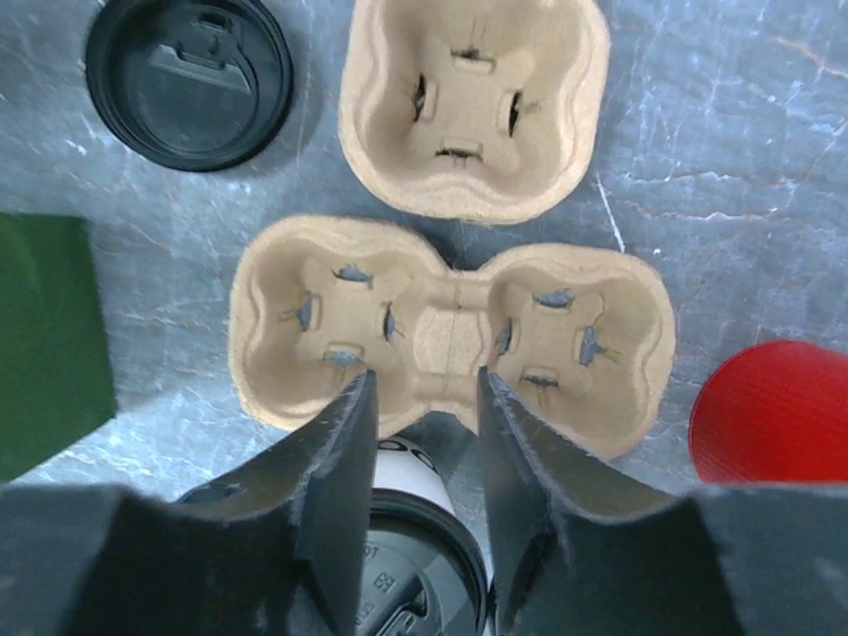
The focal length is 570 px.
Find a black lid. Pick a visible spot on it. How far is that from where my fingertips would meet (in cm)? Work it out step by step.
Where the fingertips would meet: pixel (427, 384), depth ≈ 15.0 cm
Black lid: pixel (188, 58), depth ≈ 27.4 cm
Forward = object depth − fingertip depth = 27.4 − 15.0 = 12.4 cm
Right of the fingertips ≈ -11.6 cm
Down from the fingertips ≈ -14.3 cm
Straight-line distance = √(forward² + right² + down²) = √(12.4² + (-11.6)² + (-14.3)²) = 22.2 cm
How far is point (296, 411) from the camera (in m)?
0.28
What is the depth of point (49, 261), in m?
0.27
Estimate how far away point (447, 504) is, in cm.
25.3
